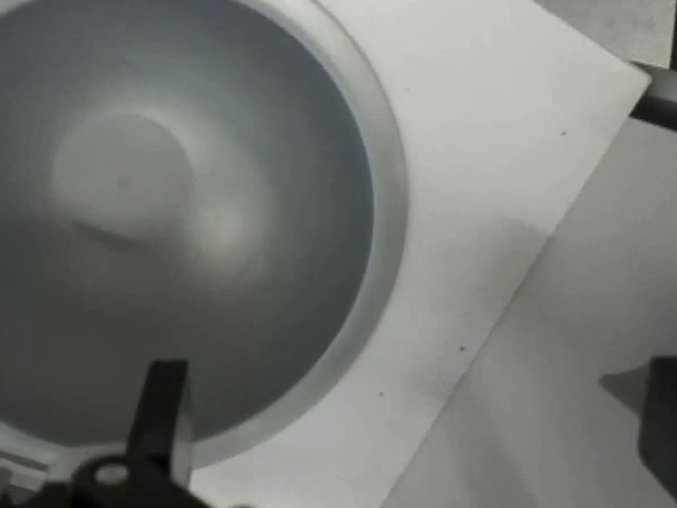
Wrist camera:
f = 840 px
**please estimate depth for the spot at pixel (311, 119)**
Approximately 9.6 in.

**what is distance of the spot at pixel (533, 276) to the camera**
Approximately 11.0 in.

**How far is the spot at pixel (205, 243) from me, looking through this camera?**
Approximately 10.0 in.

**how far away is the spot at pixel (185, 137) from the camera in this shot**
Approximately 9.5 in.

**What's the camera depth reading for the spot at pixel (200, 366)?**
Approximately 10.1 in.

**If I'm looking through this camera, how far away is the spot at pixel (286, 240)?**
Approximately 10.1 in.

